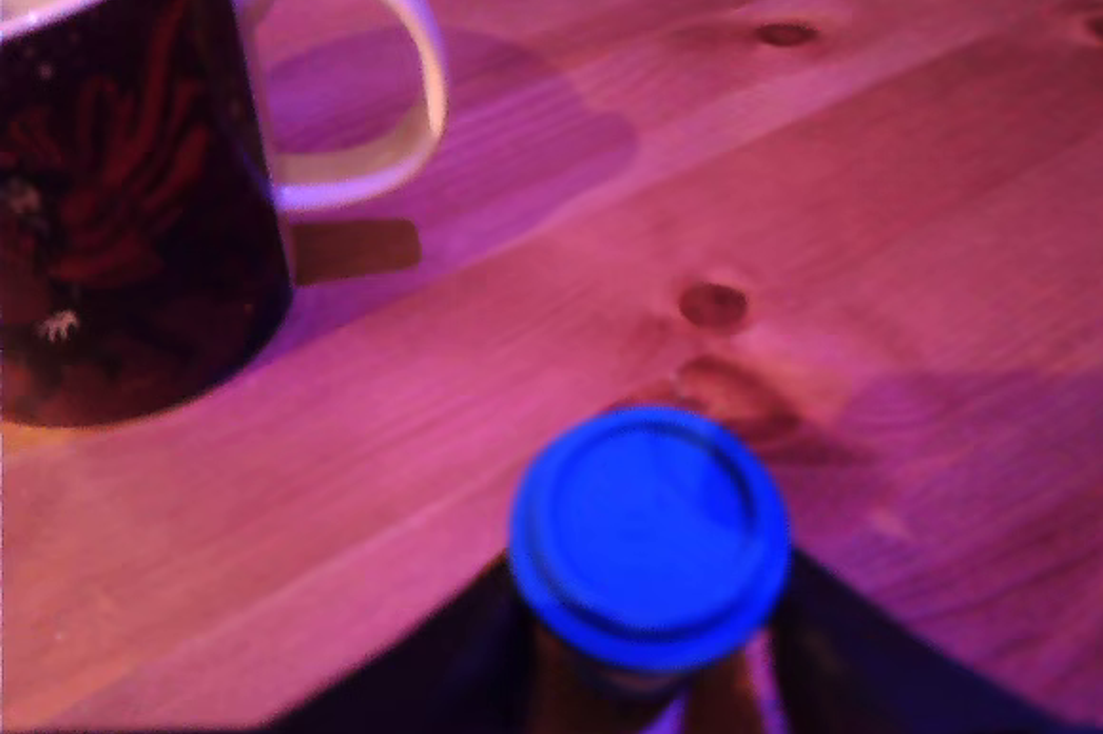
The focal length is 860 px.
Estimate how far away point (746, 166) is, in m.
0.21
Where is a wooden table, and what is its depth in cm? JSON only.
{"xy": [949, 250], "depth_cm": 19.9}
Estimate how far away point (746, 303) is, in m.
0.18
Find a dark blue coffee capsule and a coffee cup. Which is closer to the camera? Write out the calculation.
Dark blue coffee capsule: at (649, 539), depth: about 9.8 cm
Coffee cup: at (116, 194), depth: about 12.1 cm
Compare the depths: 9.8 < 12.1
Closer: dark blue coffee capsule
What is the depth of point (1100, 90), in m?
0.24
